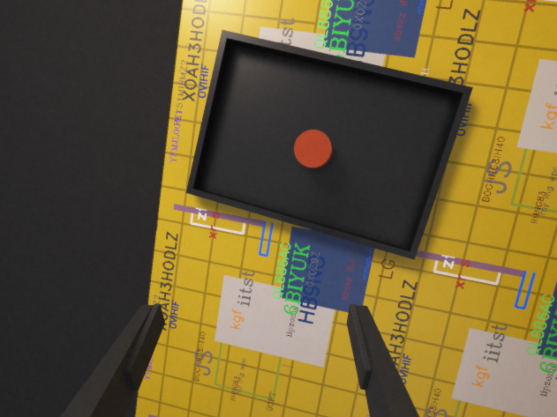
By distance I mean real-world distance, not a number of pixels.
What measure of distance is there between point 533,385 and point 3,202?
63.15 inches

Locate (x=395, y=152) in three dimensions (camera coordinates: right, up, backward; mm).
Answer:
(143, 69, -385)

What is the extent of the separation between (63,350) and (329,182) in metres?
1.35

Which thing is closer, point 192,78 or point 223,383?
point 192,78

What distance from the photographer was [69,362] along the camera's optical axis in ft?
4.08

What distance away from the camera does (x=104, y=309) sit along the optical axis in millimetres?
1192

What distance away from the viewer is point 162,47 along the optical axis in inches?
41.80

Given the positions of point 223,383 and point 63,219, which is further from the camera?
point 63,219

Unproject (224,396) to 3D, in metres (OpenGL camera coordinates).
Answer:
(-0.078, -0.274, -0.460)

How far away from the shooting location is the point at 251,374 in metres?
0.45

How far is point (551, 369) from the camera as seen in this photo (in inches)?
14.79

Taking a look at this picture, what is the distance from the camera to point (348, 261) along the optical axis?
1.345ft

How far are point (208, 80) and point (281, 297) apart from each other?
30.4 cm

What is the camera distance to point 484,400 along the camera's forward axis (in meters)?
0.39

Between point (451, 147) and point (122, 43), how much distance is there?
3.695ft

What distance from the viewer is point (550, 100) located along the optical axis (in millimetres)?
352
